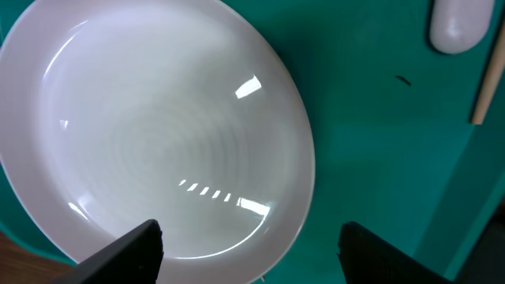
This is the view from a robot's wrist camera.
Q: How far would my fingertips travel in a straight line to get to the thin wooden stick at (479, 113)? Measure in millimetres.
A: Roughly 126 mm.
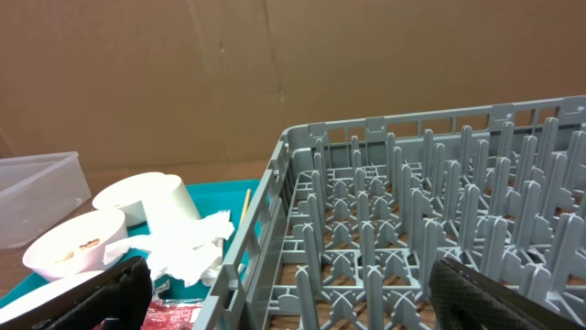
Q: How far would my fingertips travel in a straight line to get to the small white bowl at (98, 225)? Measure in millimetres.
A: Roughly 448 mm.
